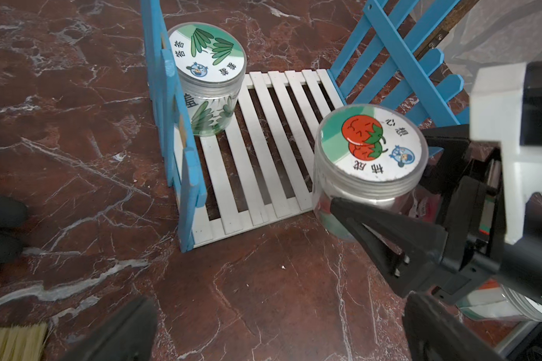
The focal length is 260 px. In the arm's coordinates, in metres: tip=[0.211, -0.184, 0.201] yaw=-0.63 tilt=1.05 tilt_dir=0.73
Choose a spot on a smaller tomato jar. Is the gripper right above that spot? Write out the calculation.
Smaller tomato jar: at (369, 143)
Spot straight below the gripper: (210, 322)
Gap right in the picture ≈ 0.086 m
Gap up in the picture ≈ 0.108 m
Picture right, in the arm's axes = (cos(yaw), sin(yaw)) = (cos(-0.63), sin(-0.63)) = (0.808, -0.589)
Picture up, in the arm's axes = (-sin(yaw), cos(yaw)) = (0.589, 0.808)
Move = gap right × picture right + gap up × picture up = 0.086 × (0.808, -0.589) + 0.108 × (0.589, 0.808) = (0.133, 0.037) m
Target = tip + move = (0.211, -0.184) + (0.133, 0.037) = (0.344, -0.147) m
Distance to move = √(0.133² + 0.037²) = 0.138 m
Lined up (within 0.02 m)? 0.138 ≥ 0.02, so no
